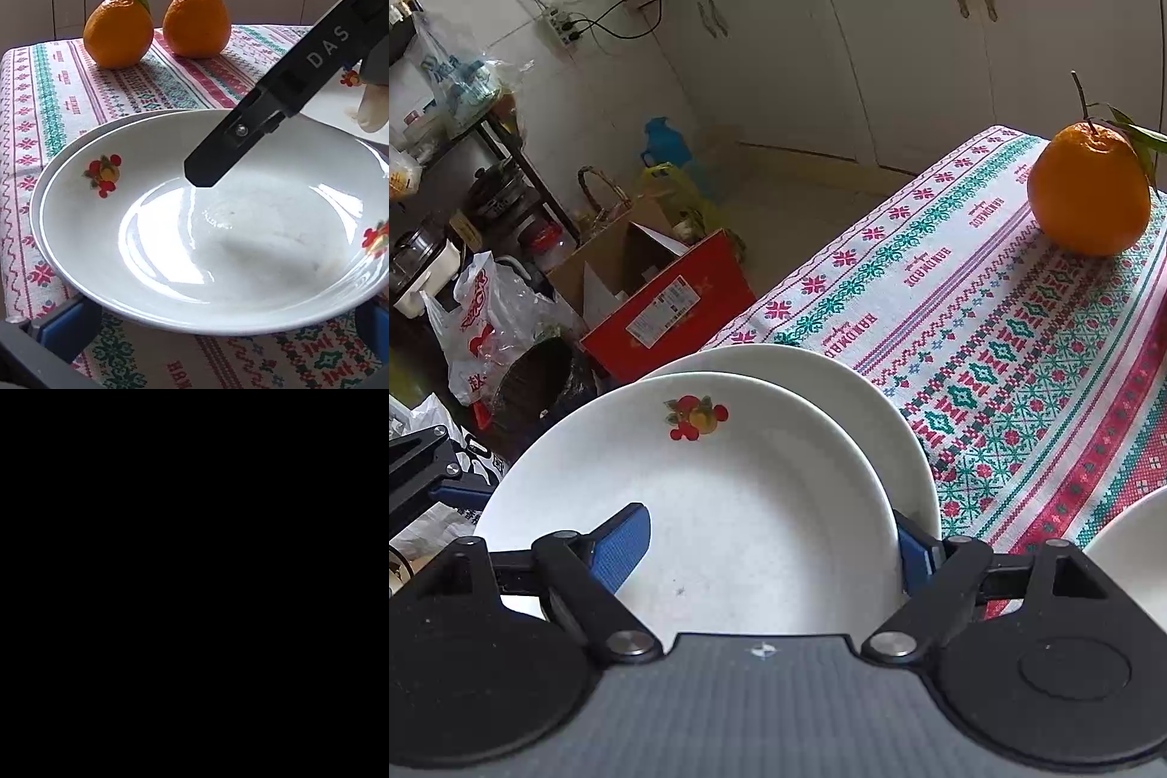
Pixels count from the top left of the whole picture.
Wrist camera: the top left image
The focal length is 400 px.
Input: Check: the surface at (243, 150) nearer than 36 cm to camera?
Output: yes
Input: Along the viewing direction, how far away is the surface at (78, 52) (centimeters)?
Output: around 47.3 cm
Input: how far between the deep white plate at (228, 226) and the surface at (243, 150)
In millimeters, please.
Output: around 36 mm
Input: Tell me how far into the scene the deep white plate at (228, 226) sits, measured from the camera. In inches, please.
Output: around 7.3 in
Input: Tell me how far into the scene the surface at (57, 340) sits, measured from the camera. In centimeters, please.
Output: around 10.5 cm
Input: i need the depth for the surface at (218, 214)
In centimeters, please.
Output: around 19.1 cm
